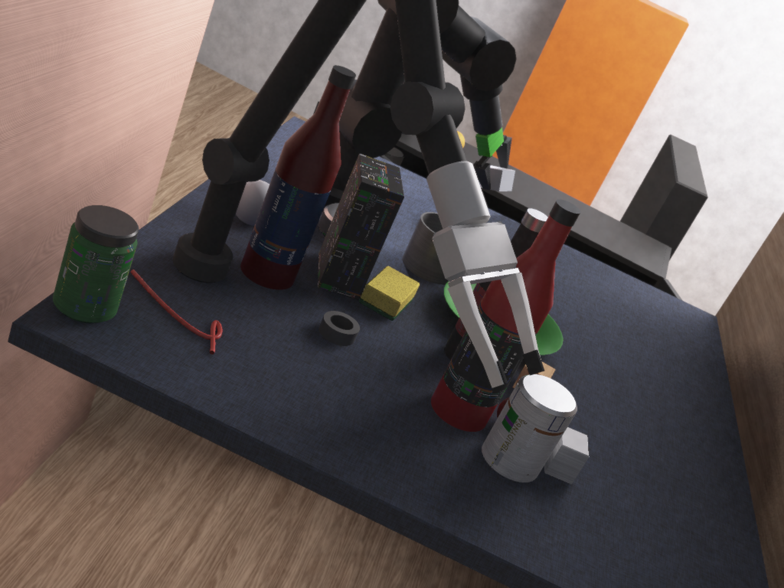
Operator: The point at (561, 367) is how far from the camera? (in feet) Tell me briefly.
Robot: Maybe 4.6 feet.
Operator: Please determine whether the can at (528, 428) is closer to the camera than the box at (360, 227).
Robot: Yep.
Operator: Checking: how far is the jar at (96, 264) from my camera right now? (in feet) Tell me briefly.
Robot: Its depth is about 3.3 feet.
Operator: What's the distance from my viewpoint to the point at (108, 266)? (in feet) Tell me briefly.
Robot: Its depth is about 3.3 feet.
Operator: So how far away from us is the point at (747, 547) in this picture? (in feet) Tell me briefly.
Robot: The camera is 3.9 feet from the point at (747, 547).
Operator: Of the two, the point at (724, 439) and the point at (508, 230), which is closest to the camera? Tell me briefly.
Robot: It looks like the point at (724, 439) is nearer.
